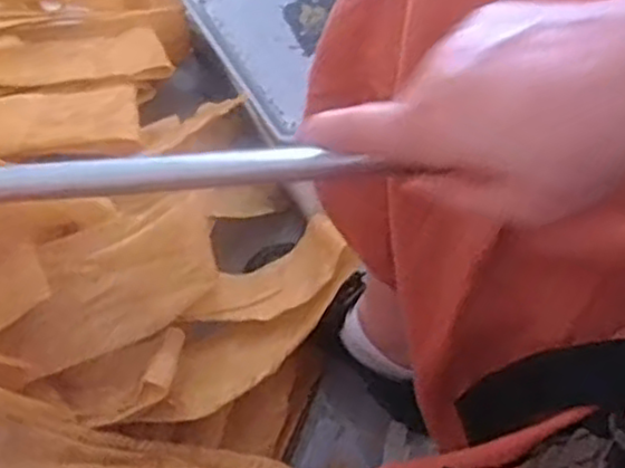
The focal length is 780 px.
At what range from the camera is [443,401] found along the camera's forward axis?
1.709 ft

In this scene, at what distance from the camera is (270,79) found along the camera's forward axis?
828mm

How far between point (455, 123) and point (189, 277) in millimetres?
443

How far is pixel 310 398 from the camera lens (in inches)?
29.79

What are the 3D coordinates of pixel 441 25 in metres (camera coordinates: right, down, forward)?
(0.070, -0.115, 0.419)

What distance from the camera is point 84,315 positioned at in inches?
24.00

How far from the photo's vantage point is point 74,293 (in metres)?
0.611

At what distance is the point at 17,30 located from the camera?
0.823 meters

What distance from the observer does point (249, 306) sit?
0.739 metres

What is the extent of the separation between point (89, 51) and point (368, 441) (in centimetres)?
51.2

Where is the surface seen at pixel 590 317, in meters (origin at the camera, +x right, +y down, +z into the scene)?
(0.148, 0.043, 0.428)

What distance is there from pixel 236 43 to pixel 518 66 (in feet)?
2.017

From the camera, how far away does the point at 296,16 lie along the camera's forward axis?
2.857 feet

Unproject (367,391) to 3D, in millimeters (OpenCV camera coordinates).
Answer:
(54, 155, 795)

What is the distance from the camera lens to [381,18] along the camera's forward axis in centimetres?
44.9

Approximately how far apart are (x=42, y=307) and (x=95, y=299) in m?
0.042
